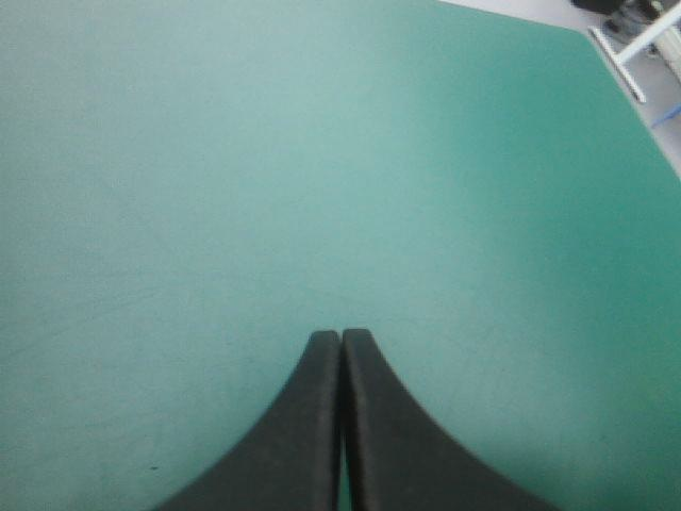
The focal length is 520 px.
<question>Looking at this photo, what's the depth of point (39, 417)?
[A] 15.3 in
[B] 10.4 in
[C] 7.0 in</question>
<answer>B</answer>
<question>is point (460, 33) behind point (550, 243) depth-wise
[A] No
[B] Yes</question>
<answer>B</answer>
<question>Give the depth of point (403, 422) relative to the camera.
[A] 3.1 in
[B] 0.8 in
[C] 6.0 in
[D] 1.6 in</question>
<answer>A</answer>
